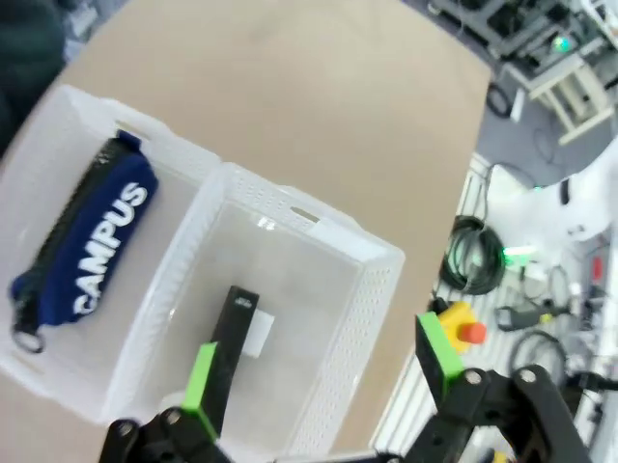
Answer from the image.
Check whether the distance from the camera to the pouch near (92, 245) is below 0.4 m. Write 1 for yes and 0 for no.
1
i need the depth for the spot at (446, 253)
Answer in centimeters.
The depth is 59.7 cm.
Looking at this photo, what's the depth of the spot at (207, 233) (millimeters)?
380 mm, roughly.
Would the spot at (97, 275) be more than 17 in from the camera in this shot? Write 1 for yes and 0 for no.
0
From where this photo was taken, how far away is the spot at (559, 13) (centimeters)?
About 131.8 cm from the camera.
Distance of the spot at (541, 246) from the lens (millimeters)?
Somewhere near 562 mm.
